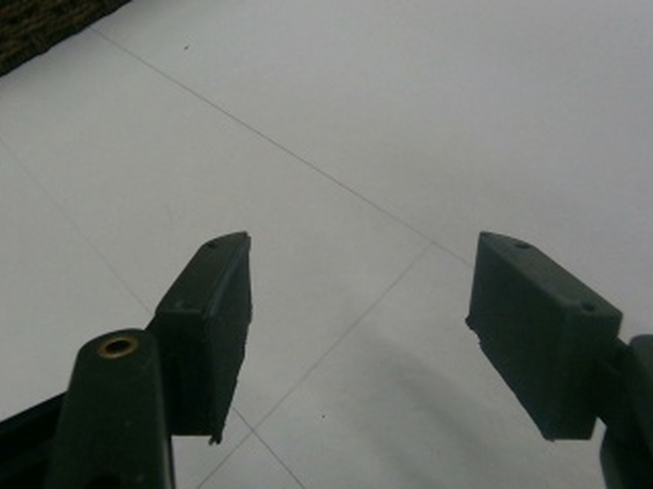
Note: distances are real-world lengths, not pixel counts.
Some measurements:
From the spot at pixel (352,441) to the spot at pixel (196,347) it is 8.3 centimetres.
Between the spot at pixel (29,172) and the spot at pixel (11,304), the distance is 8.1 centimetres.
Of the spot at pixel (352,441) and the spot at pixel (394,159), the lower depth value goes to the spot at pixel (352,441).
